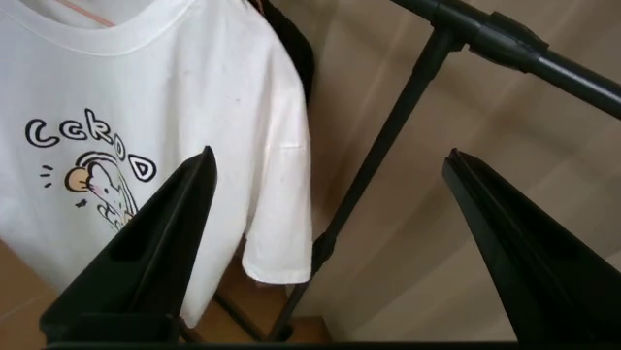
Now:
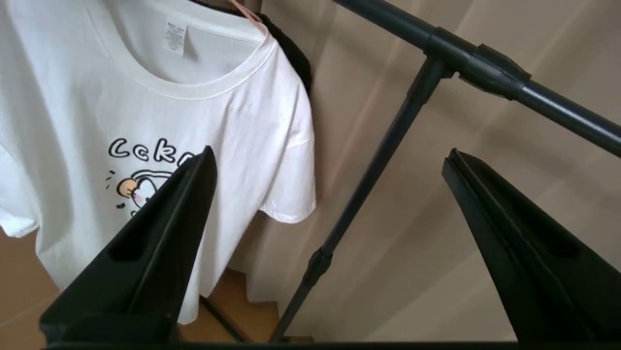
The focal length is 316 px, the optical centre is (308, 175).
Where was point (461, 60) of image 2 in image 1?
[471, 30]
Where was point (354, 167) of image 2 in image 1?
[357, 153]
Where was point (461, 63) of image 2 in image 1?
[471, 33]
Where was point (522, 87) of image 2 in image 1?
[538, 57]
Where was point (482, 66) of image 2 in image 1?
[495, 36]
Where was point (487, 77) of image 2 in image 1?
[500, 47]
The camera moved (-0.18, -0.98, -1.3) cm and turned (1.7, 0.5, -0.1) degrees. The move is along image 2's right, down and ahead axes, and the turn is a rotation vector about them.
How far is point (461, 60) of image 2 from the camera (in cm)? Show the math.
In image 1: (471, 30)
Lens distortion: small
With the camera's turn undone = (471, 30) rotated by (-1.7, -0.5, 0.1) degrees = (466, 42)
Parallax in y = 42 - 60 = -18 px
Pixels from centre = 42 - 175 = -133 px
Depth = (focal length × move down - pixels from centre × move ahead) / parallax = (316 × (-0.98) - (-133) × (-1.3)) / (-18) = (-309.68 - 172.9) / (-18) = -482.58 / (-18) = 26.8 cm
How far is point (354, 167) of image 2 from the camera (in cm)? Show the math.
In image 1: (357, 153)
Lens distortion: small
With the camera's turn undone = (357, 153) rotated by (-1.7, -0.5, 0.1) degrees = (354, 163)
Parallax in y = 163 - 167 = -4 px, too small to triangulate
Depth ≈ 74.4 cm
